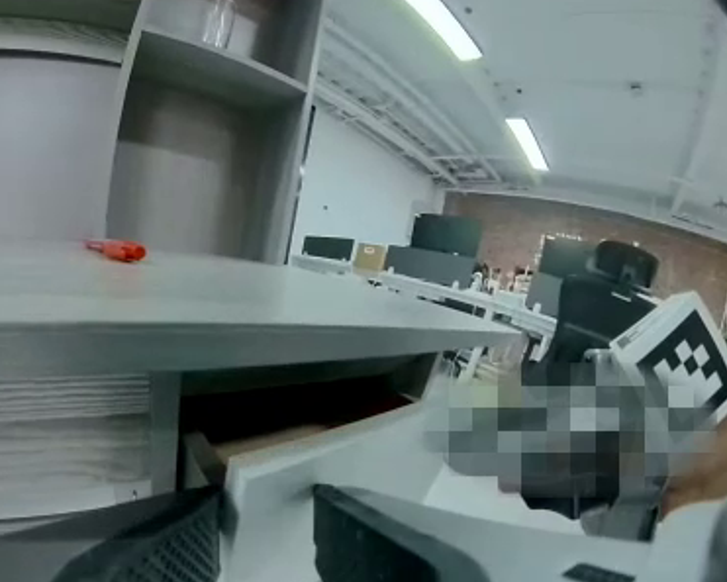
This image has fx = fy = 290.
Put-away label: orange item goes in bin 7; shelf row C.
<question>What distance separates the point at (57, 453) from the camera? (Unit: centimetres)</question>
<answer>Around 5.5 centimetres.</answer>
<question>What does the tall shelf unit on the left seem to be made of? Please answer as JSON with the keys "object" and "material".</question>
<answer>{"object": "shelf unit", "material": "wood"}</answer>
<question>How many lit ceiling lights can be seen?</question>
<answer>There are two lit ceiling lights.</answer>
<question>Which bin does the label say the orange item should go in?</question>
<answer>The label says it should go in bin 7.</answer>
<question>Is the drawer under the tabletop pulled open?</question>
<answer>Yes, it is open.</answer>
